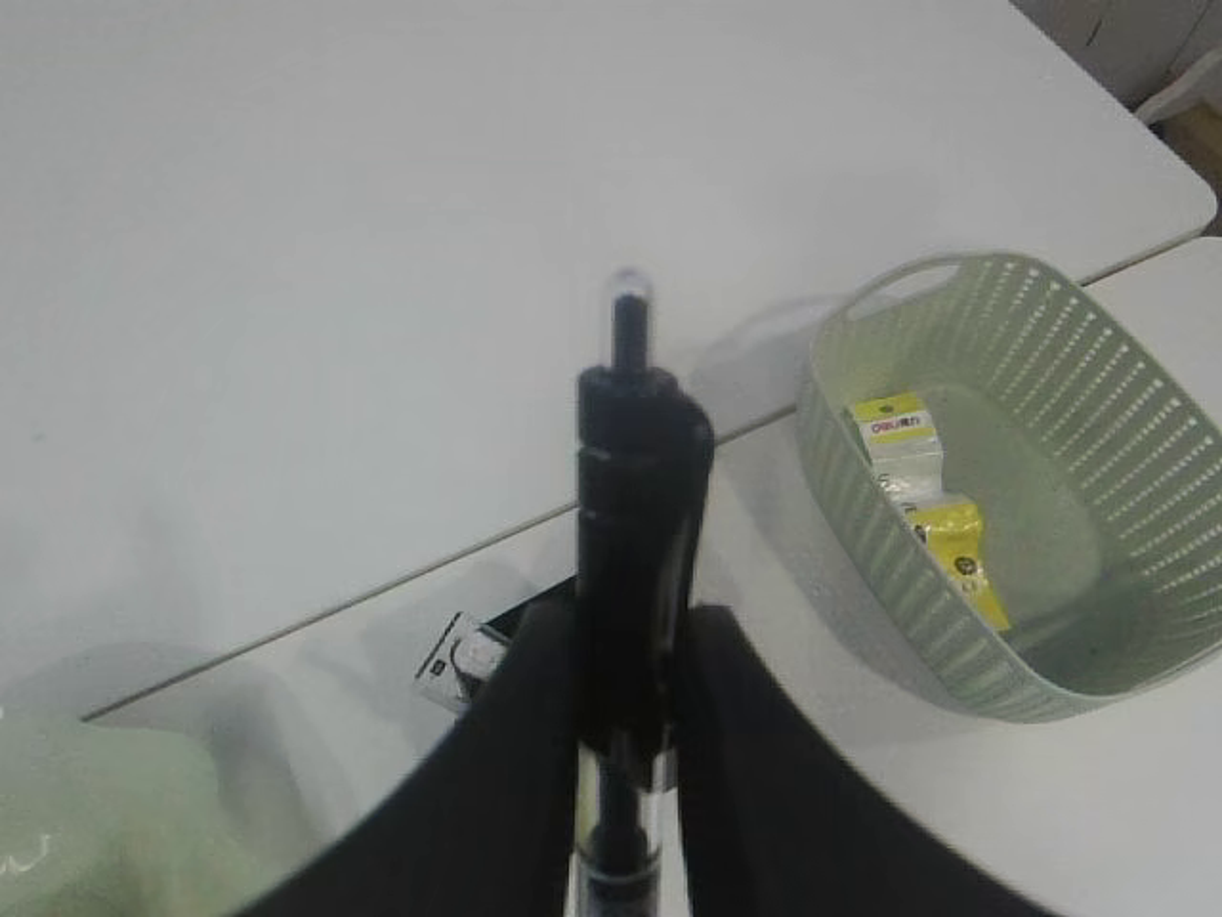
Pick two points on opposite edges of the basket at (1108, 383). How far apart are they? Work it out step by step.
Actual span: about 17.1 cm
Opposite edges: (865, 581), (1176, 383)
Span in the image = sqrt((1176 - 865)^2 + (581 - 383)^2) = 369 px
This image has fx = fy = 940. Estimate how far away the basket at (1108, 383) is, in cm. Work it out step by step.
Distance = focal length * actual span / span in the image = 940 * 17.1 / 369 = 43.6 cm
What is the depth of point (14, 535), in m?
0.479
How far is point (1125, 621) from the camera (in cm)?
47.3
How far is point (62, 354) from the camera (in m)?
0.538
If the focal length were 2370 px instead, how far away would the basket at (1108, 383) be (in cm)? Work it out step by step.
Distance = focal length * actual span / span in the image = 2370 * 17.1 / 369 = 109.8 cm
